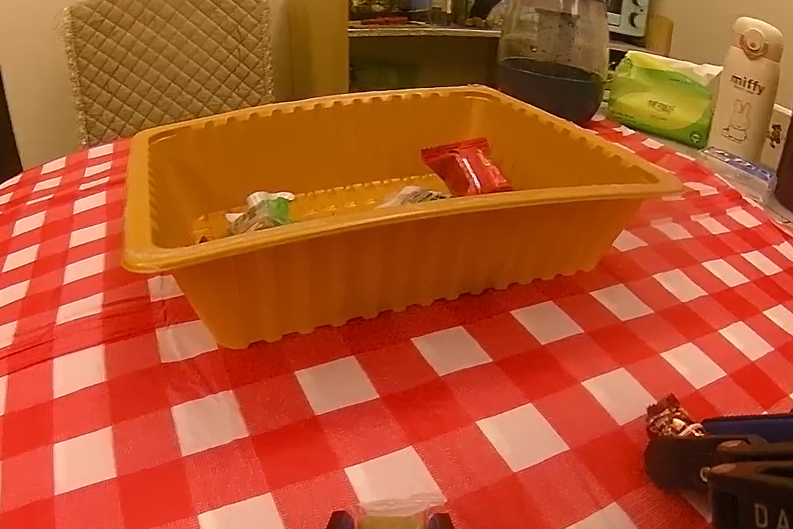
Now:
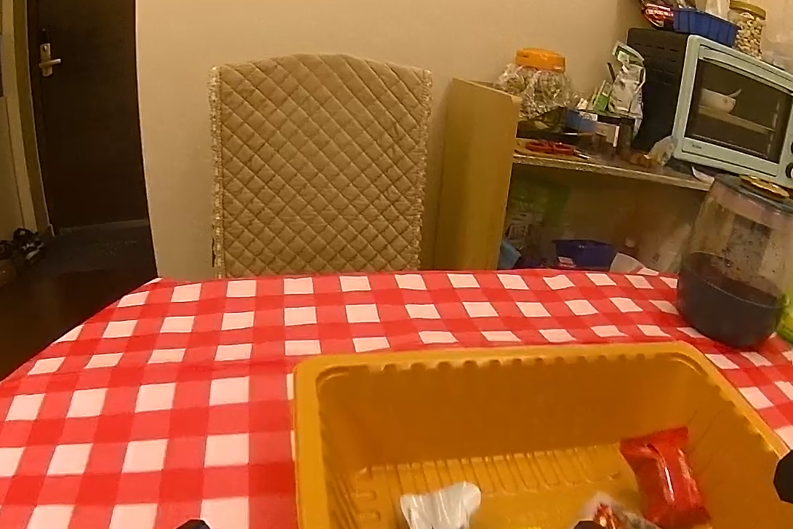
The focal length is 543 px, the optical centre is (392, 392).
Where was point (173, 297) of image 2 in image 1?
[42, 171]
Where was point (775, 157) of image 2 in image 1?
[616, 8]
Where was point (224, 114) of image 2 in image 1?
[78, 47]
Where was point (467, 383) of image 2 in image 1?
[279, 127]
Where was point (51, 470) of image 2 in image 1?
out of view
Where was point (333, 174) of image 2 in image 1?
[186, 81]
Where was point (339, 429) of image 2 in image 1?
[173, 179]
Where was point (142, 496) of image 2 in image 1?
[18, 277]
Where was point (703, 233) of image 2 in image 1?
[508, 31]
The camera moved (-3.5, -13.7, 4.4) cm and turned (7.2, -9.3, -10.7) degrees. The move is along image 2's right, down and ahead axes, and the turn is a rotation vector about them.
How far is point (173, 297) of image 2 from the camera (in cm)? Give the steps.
In image 1: (42, 171)
Lens distortion: too large to triangulate
Depth by eye ~ 48.4 cm
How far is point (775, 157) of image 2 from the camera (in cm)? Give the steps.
In image 1: (616, 8)
Lens distortion: too large to triangulate
Depth by eye ~ 100.3 cm
